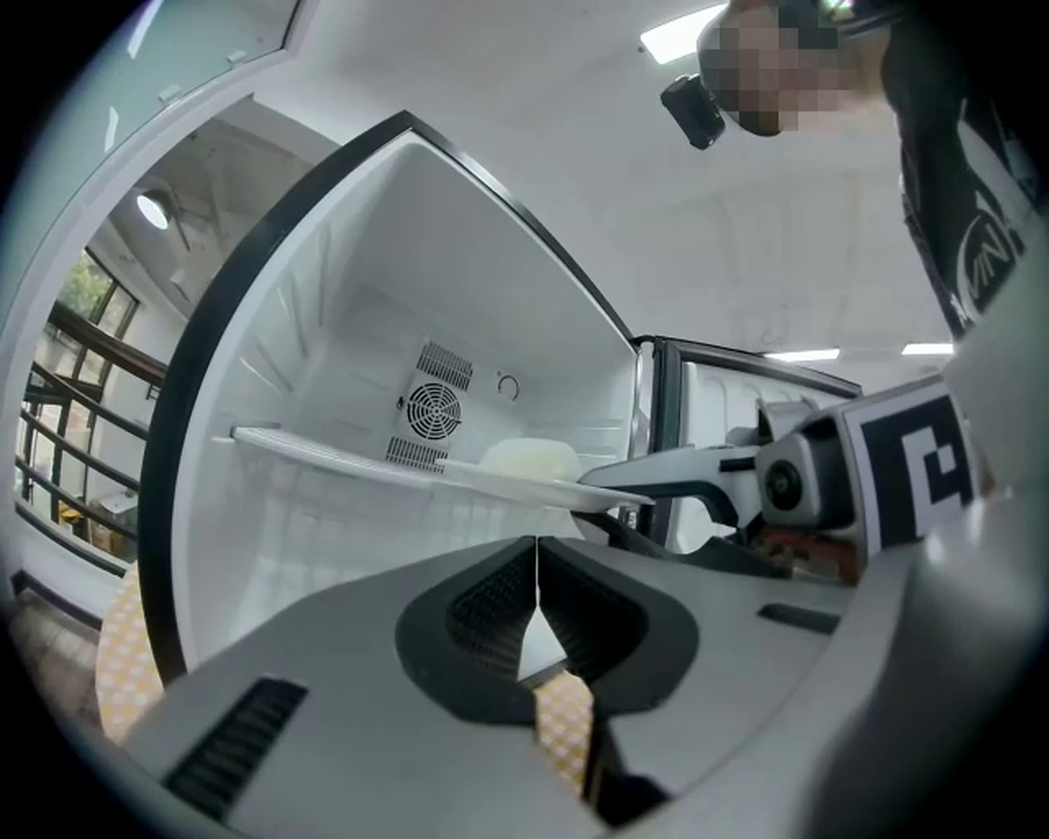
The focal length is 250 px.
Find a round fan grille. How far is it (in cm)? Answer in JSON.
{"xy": [435, 415], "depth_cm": 34.0}
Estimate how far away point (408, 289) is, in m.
0.282
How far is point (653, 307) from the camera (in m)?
3.060
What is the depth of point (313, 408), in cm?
23.3
